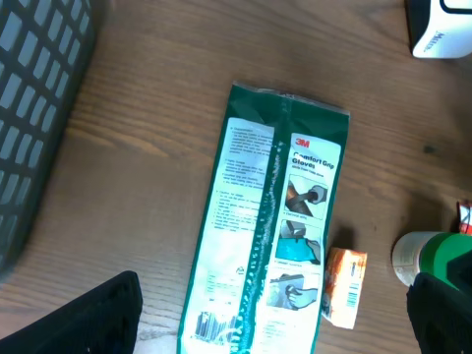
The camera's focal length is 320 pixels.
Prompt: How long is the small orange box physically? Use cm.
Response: 7.5 centimeters

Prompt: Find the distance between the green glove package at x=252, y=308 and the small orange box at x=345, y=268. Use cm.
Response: 10.0 centimeters

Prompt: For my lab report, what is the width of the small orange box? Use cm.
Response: 3.6 centimeters

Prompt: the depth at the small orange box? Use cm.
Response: 32.1 centimeters

